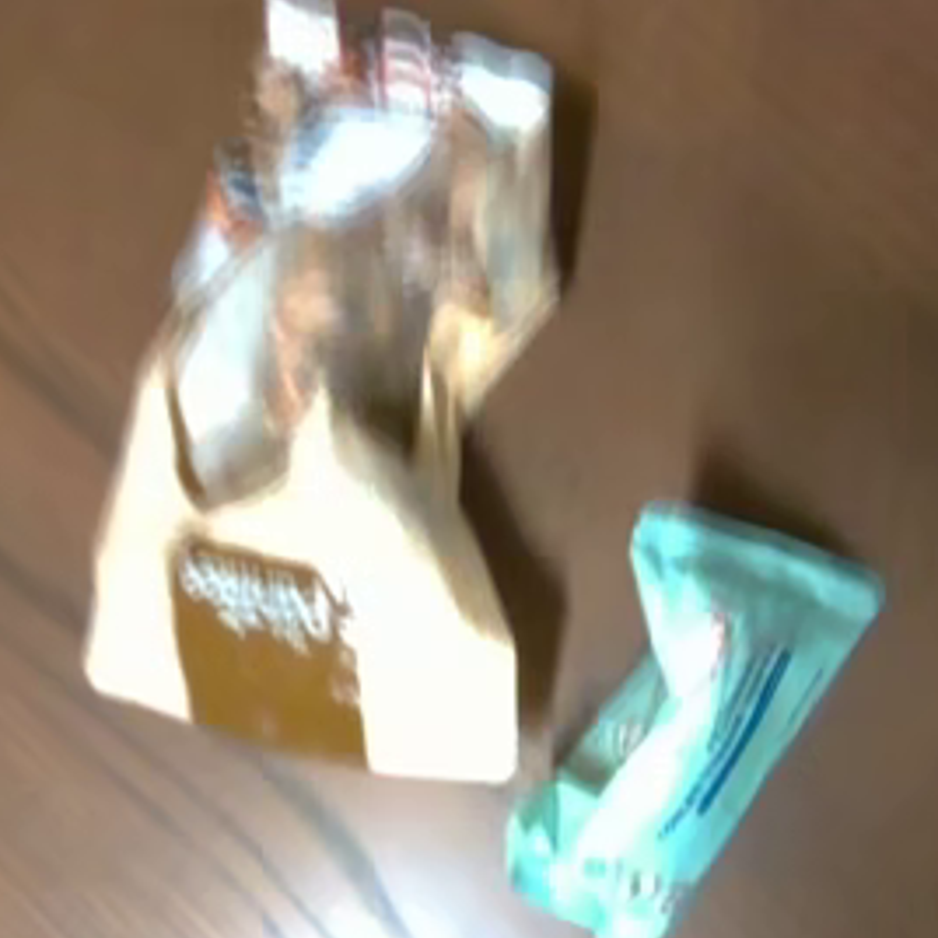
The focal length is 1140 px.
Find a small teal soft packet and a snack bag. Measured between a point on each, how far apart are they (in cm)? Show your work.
Small teal soft packet: pixel (761, 603), depth ~ 30.3 cm
Snack bag: pixel (299, 624), depth ~ 33.1 cm
Gap across the image ~ 12.5 cm
Depth gap = 33.1 - 30.3 = 2.8 cm
Straight-line distance = sqrt(gap across the image**2 + depth gap**2) = sqrt(12.5**2 + 2.8**2) = 12.8 cm
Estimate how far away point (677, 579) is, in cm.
29.7
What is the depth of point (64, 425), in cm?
39.8
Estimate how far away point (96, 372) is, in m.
0.395
